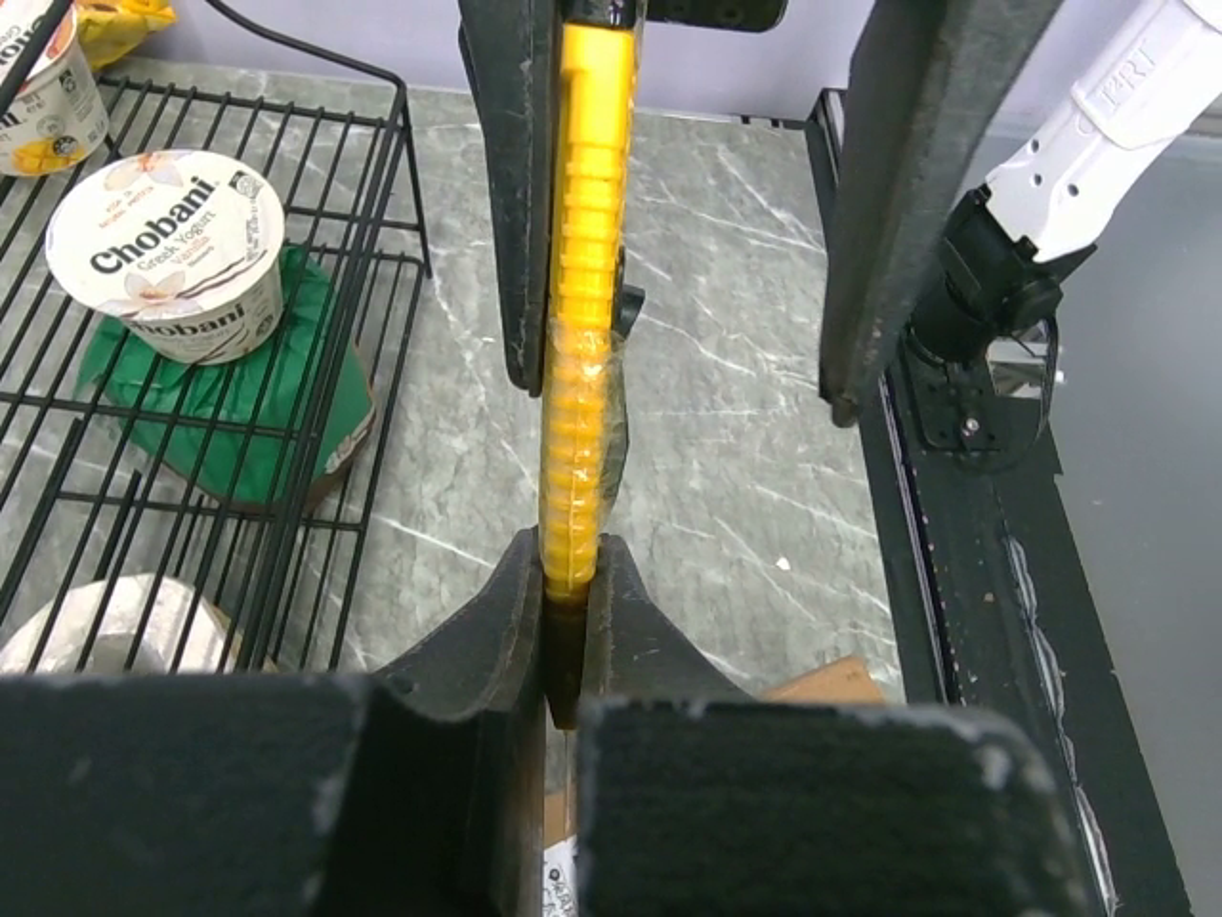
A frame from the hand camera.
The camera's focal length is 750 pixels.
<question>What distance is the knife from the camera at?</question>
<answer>Around 10.2 centimetres.</answer>
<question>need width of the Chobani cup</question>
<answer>roughly 9.0 centimetres</answer>
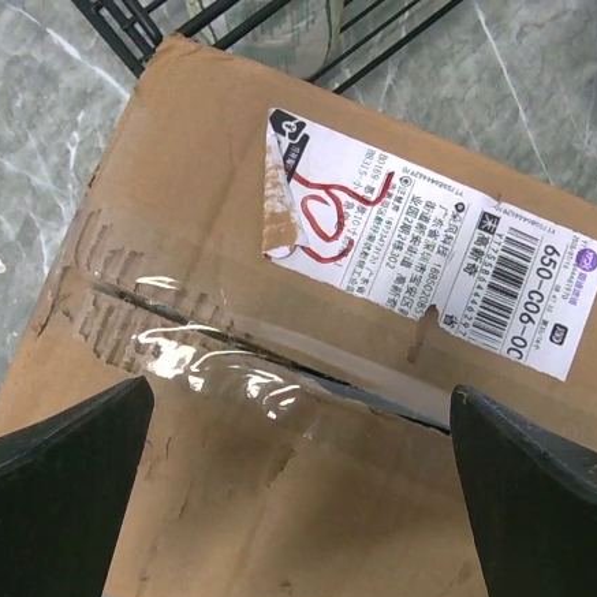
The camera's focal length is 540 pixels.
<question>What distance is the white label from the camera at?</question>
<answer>Around 18.1 centimetres.</answer>
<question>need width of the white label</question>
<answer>roughly 5.0 centimetres</answer>
